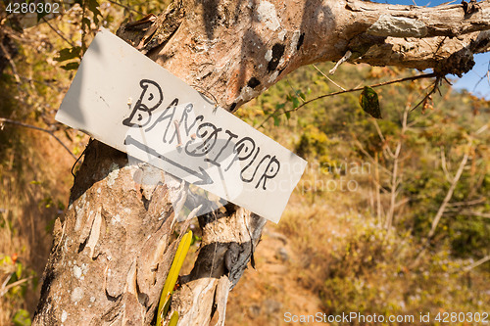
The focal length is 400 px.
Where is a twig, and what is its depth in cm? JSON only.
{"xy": [355, 90], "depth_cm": 69.0}
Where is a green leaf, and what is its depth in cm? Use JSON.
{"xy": [172, 276], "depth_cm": 58.3}
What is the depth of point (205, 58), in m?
0.542
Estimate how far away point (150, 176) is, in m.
0.533
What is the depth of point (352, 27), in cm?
62.8
